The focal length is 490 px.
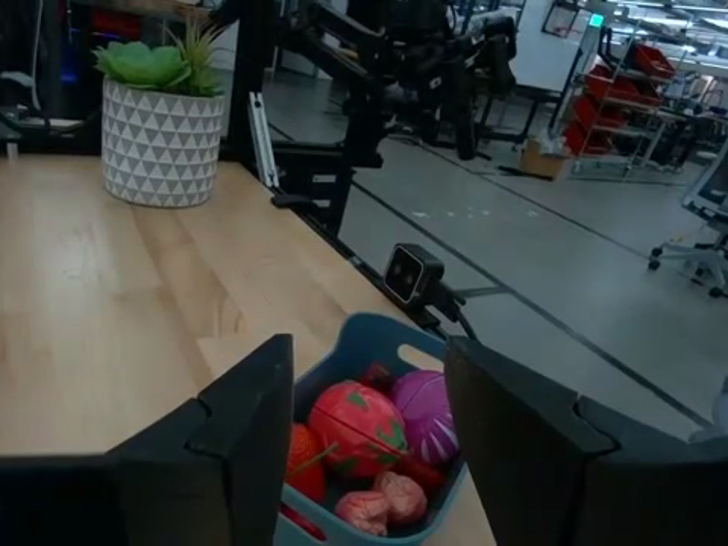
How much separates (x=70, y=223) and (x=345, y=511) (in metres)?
0.402

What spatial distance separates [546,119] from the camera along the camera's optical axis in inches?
178.90

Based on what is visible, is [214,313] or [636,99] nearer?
[214,313]

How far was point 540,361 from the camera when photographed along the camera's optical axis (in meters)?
2.055

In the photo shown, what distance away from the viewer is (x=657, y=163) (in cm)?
461.2

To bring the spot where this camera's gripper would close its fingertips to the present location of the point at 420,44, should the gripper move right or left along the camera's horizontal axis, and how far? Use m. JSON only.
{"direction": "right", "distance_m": 0.088}

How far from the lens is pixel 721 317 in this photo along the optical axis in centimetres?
287.8

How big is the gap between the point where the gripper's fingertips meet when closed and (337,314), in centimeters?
32.8

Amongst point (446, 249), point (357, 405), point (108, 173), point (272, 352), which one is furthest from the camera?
point (446, 249)

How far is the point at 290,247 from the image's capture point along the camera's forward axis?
0.536 meters

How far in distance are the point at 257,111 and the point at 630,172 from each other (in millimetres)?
4844

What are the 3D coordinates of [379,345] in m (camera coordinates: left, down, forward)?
(-0.010, 0.049, 0.338)

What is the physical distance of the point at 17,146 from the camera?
592 millimetres

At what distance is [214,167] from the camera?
57.3 centimetres

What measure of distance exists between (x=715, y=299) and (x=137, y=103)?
356.1cm

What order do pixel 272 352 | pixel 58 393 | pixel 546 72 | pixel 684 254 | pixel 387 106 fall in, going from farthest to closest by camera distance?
pixel 546 72
pixel 684 254
pixel 387 106
pixel 58 393
pixel 272 352

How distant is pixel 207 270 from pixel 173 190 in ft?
0.466

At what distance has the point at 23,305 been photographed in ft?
1.120

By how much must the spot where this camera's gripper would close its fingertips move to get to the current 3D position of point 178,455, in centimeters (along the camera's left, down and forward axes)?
(2.3, 0.1, -5.4)

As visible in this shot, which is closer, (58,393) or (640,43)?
(58,393)

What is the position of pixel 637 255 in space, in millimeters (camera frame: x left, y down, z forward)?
(-1896, -120, 3553)

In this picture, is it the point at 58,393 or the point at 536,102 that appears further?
the point at 536,102

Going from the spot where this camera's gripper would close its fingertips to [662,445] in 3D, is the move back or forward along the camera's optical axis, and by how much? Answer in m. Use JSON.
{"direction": "back", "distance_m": 0.047}

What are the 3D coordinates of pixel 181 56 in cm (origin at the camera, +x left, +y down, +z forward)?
(20.1, -23.7, 52.3)

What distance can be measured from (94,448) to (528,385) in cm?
25.7

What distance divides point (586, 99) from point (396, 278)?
15.017 feet

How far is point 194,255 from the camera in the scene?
47.1 centimetres
